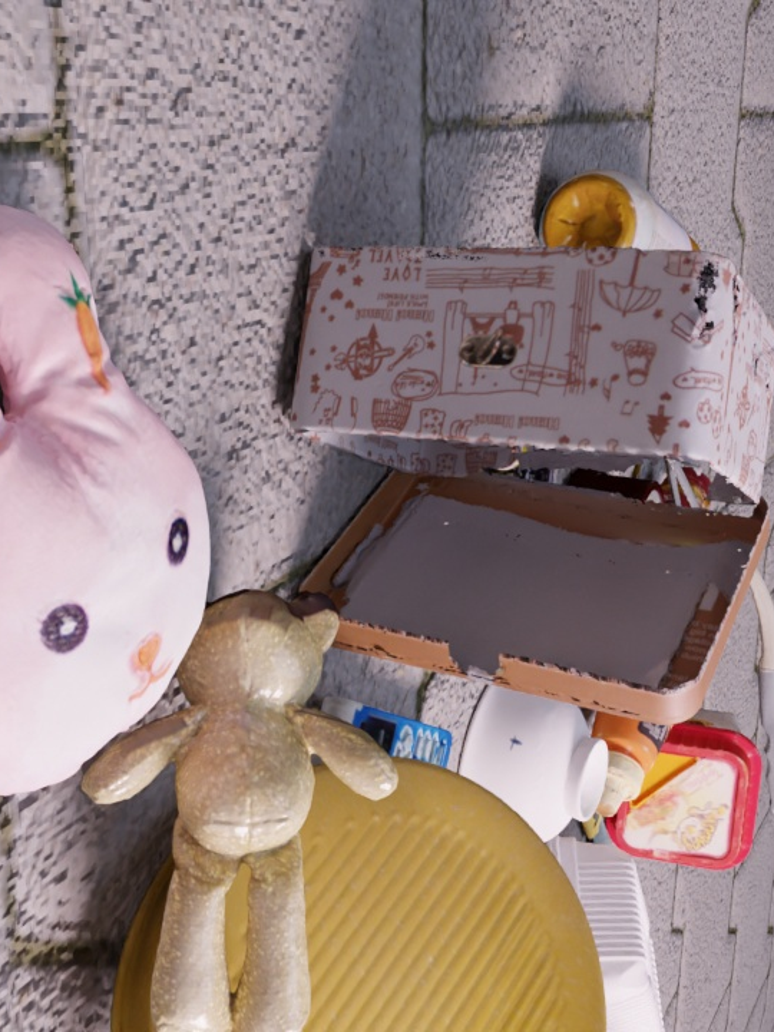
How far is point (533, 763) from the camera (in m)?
0.764
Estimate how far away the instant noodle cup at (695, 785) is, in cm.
107.3
